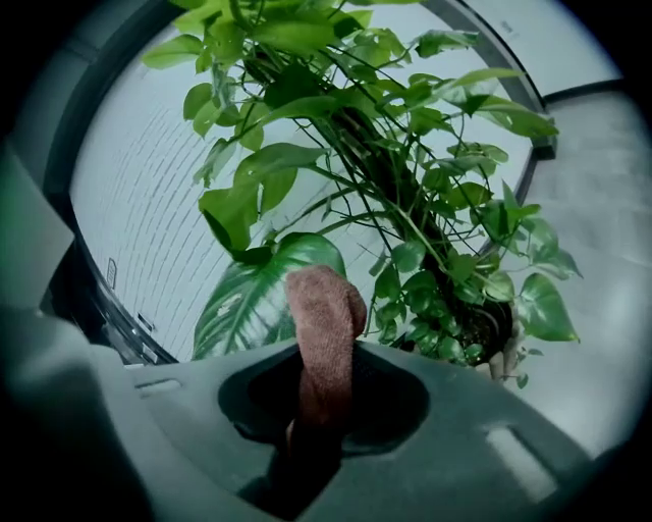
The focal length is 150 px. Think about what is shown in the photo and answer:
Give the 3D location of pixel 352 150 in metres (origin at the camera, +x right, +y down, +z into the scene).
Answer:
(0.047, -0.199, 0.243)

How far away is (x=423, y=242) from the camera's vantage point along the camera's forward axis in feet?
0.665

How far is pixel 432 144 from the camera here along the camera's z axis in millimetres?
491

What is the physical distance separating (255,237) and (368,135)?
0.532m

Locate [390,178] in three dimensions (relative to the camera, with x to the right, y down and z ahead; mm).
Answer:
(116, -149, 251)

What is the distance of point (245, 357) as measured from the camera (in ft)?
0.205

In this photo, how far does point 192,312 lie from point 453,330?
1110 mm

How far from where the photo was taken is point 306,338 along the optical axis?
0.267ft

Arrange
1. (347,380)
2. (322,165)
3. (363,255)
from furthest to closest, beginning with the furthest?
(363,255)
(322,165)
(347,380)

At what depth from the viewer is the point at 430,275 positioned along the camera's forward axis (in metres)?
0.313

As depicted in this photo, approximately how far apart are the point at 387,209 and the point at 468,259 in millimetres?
175

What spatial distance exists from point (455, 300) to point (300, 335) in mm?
438

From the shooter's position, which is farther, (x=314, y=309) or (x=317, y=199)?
(x=317, y=199)

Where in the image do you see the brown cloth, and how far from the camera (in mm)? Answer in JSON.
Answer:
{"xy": [325, 316], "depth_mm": 87}

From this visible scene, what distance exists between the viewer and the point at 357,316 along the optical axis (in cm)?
9.7

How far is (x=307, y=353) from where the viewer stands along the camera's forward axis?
0.079 m

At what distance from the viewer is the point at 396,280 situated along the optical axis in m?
0.274

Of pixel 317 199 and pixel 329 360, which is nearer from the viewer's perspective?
pixel 329 360
